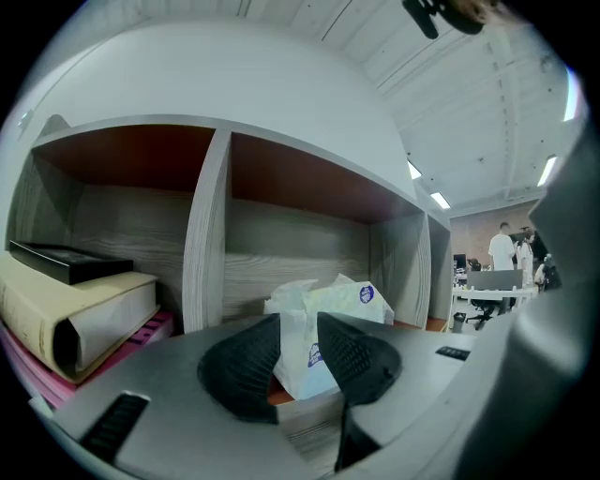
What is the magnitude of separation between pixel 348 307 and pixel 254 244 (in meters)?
0.155

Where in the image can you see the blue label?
[366,295]

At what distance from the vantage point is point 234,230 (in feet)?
0.651

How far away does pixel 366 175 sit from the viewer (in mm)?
134

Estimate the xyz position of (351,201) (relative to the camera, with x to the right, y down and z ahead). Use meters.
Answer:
(0.075, -0.058, 0.197)

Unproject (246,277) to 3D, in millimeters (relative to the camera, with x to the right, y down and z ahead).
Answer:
(-81, 55, 200)

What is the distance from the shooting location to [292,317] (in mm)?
109

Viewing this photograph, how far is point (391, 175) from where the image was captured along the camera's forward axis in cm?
43.0

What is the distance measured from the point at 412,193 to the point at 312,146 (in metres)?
0.619

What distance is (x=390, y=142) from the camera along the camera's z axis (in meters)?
0.487

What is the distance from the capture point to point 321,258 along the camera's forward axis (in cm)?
25.5

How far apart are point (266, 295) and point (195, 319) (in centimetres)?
15.2

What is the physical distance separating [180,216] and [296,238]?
0.184 metres

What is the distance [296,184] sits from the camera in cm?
15.9

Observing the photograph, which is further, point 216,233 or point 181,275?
point 181,275

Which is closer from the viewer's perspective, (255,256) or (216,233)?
(216,233)

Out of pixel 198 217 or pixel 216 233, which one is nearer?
pixel 198 217

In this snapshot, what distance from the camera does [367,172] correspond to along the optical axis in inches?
5.35
